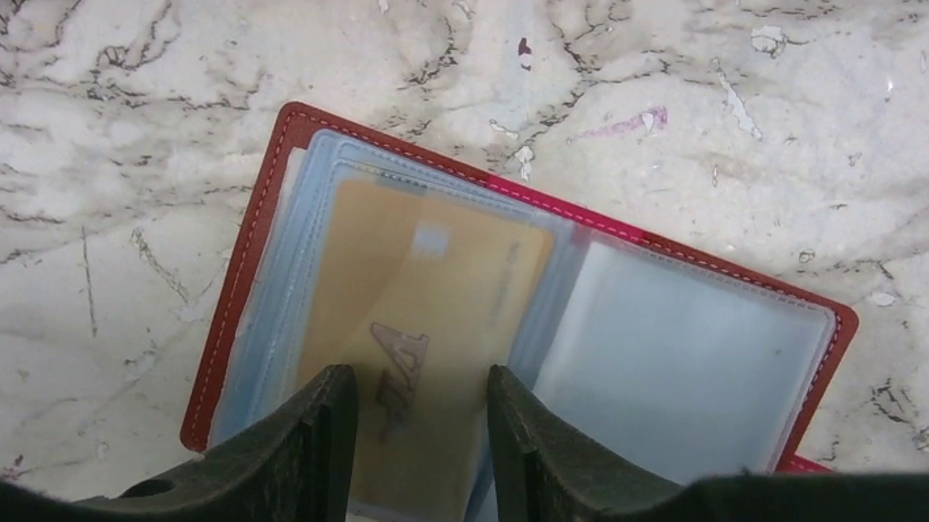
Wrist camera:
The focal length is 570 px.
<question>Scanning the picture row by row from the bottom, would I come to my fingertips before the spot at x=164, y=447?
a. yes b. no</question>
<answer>b.</answer>
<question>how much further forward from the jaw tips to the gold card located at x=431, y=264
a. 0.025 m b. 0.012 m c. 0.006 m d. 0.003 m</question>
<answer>a.</answer>
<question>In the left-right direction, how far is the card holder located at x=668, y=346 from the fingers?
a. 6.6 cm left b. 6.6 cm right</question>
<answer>b.</answer>
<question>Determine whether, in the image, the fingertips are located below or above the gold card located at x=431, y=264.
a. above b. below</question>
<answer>b.</answer>
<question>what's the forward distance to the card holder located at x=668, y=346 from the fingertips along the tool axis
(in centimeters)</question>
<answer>0.8 cm</answer>
